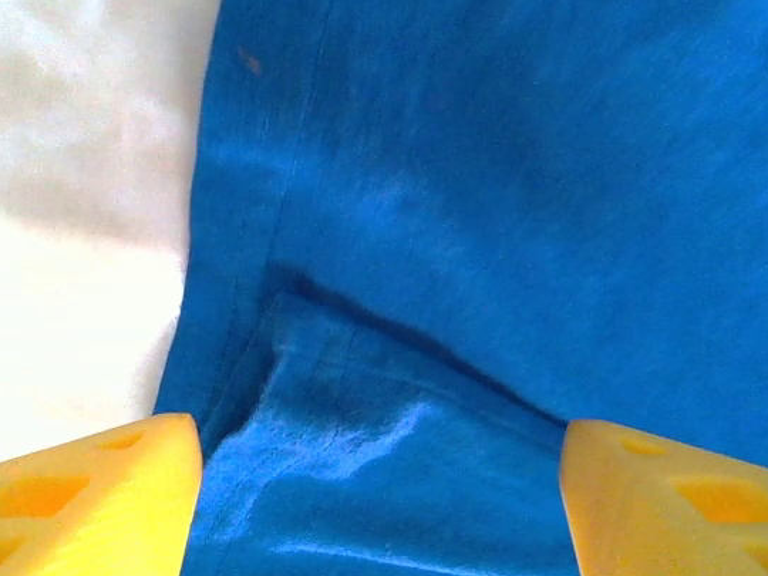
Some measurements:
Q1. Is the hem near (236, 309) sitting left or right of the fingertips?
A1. left

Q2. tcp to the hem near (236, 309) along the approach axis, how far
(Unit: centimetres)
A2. 3.3 centimetres

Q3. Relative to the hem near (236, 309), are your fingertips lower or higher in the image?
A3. lower

